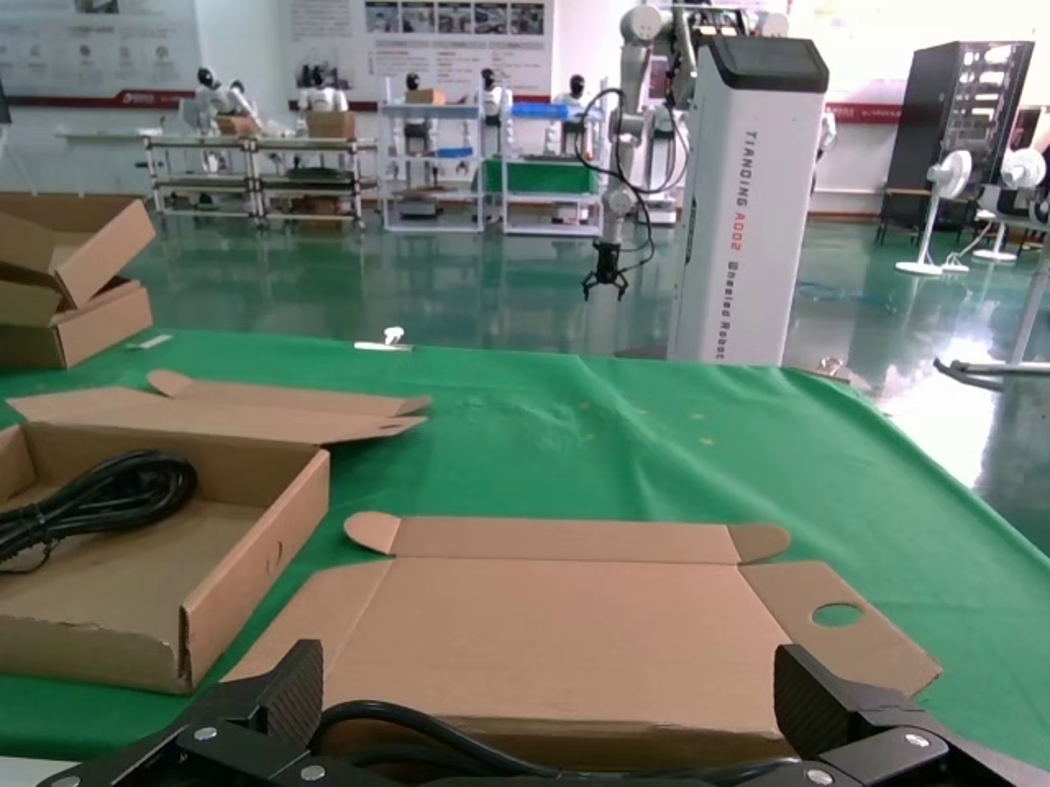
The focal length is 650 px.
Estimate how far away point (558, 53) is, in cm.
541.7
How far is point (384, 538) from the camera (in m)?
0.438
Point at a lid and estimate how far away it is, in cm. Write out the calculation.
Position in the image: (575, 630)
Edge pixels: (289, 602), (909, 638)
Size in the image = √((909 - 289)² + (638 - 602)²) = 621 px
True size ≈ 34.3 cm
Distance from the camera = focal length · true size / size in the image = 650 · 34.3 / 621 = 35.9 cm
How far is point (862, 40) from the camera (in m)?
5.020
